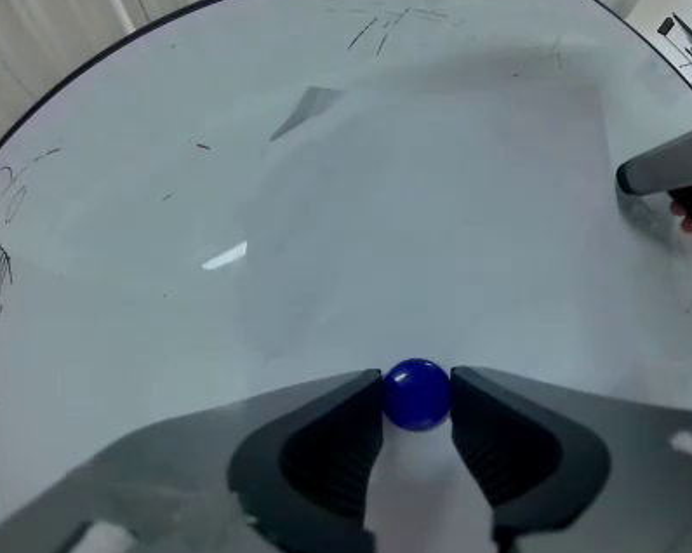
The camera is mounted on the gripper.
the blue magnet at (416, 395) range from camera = 11cm.
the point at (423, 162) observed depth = 13cm.
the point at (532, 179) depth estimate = 12cm.
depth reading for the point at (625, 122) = 13cm.
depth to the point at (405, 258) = 12cm.
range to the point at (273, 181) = 13cm.
